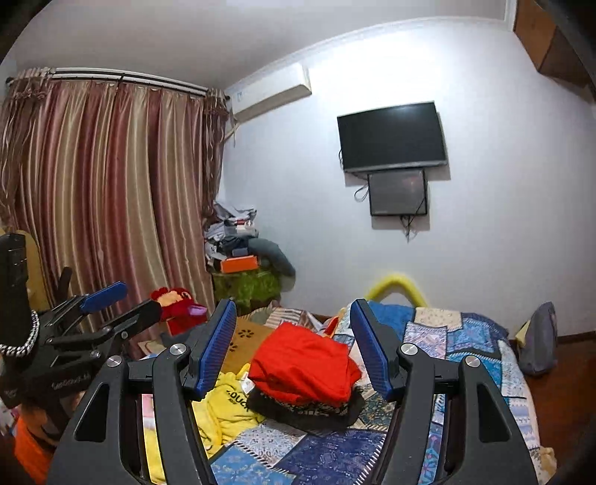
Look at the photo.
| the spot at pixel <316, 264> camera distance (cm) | 183 |
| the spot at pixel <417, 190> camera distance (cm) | 124 |
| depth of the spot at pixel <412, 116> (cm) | 116 |
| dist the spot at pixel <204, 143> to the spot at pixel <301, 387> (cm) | 220 |
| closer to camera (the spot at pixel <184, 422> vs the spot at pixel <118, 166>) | spot at pixel <184, 422> |
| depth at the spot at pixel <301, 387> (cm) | 40 |
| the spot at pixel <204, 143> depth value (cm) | 196 |
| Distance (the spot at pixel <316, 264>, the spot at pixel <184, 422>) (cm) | 180 |
